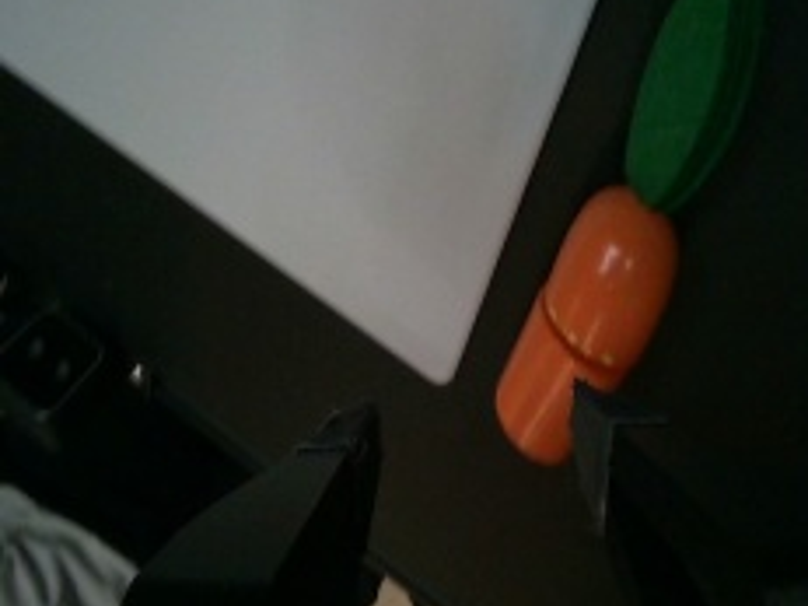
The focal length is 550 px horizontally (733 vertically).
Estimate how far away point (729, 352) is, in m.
0.18
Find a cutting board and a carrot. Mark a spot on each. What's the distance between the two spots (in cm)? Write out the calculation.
Cutting board: at (316, 82), depth ≈ 20.4 cm
Carrot: at (592, 313), depth ≈ 16.8 cm
Difference in the image plane ≈ 11.5 cm
Depth difference = 20.4 − 16.8 = 3.6 cm
Total distance = √(difference in the image plane² + depth difference²) = √(11.5² + 3.6²) = 12.1 cm
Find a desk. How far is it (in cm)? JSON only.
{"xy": [781, 257], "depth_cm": 16.4}
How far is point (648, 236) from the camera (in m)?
0.16
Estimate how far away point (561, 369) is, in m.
0.18
